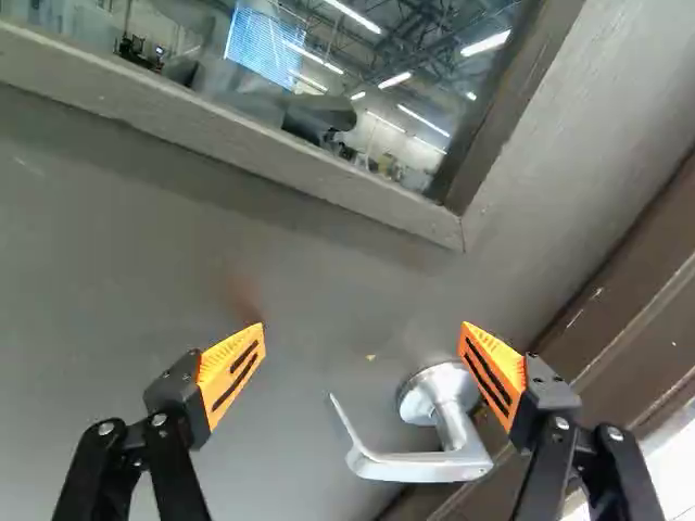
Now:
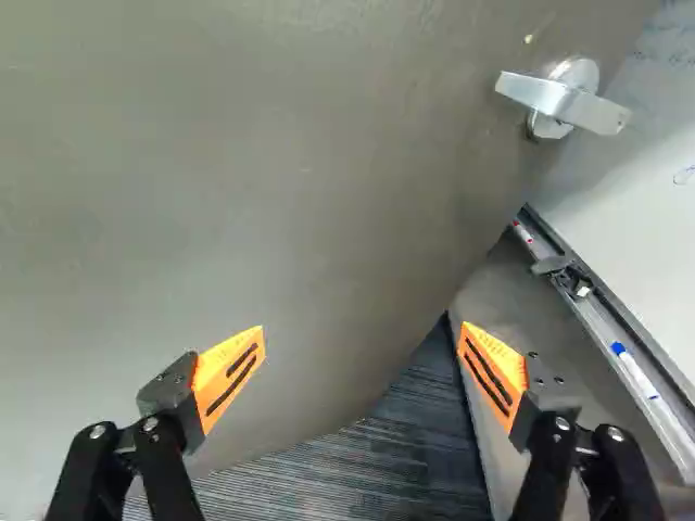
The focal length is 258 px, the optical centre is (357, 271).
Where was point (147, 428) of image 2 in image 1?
on the gripper
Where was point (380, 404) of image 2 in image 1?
hidden
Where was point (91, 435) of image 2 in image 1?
on the gripper
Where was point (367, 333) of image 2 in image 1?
hidden
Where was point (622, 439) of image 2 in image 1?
on the gripper
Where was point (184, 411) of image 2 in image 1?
on the gripper
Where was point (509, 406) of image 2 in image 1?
on the gripper
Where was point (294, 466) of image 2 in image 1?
out of view
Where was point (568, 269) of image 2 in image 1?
hidden
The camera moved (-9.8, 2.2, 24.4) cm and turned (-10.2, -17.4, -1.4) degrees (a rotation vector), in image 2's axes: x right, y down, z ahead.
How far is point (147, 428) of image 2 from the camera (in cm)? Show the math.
Match in image 1: it moves with the camera, so can't triangulate
Depth by eye: about 9.6 cm
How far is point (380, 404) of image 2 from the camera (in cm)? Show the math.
Match in image 1: hidden, so can't triangulate
Depth by eye: about 95.6 cm
